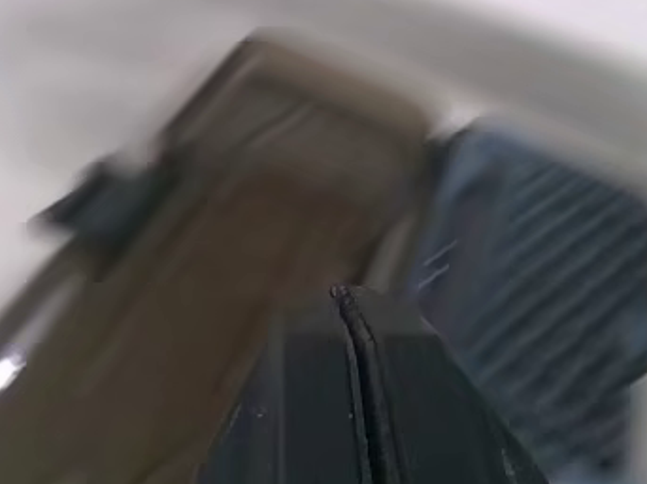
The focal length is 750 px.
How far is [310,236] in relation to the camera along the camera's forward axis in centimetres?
23.6

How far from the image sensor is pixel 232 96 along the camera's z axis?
0.883ft

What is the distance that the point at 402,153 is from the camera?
27.2cm

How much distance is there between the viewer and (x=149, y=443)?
6.89 inches

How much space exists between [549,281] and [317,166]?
0.277 feet

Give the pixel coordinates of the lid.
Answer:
(153, 402)

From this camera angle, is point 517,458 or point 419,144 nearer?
point 517,458

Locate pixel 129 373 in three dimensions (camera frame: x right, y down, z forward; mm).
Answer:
(-49, 34, 187)

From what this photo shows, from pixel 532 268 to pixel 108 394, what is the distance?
13.7 cm

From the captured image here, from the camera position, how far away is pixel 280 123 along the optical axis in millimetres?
266

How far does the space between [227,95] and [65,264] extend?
9.6cm

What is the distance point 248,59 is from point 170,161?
0.212ft

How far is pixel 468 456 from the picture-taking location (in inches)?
2.55

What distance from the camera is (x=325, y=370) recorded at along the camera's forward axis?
0.233 feet

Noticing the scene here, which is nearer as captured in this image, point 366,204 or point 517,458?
point 517,458

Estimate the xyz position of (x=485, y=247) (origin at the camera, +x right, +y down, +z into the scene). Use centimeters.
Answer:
(5.1, 0.2, 24.1)

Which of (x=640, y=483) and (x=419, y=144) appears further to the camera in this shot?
(x=419, y=144)

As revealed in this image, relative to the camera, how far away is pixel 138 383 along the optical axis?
0.609 feet
